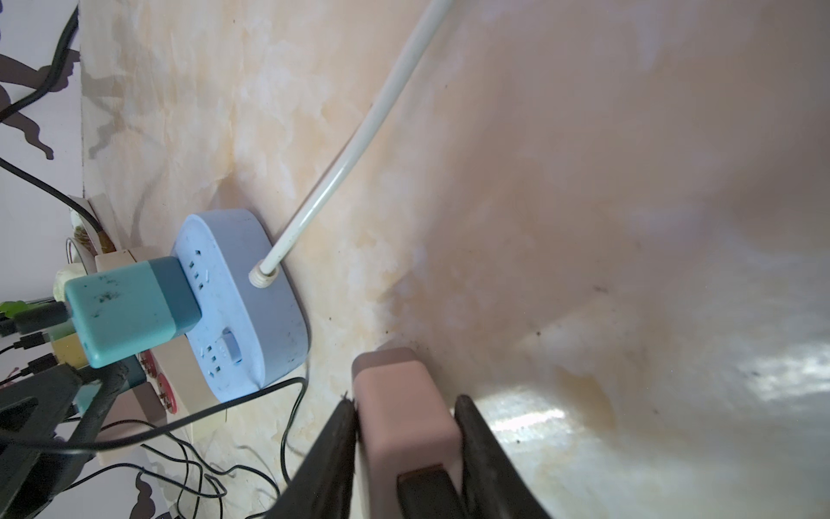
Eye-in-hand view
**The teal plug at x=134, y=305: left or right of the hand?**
left

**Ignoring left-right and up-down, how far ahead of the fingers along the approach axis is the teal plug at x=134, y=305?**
6.1 centimeters

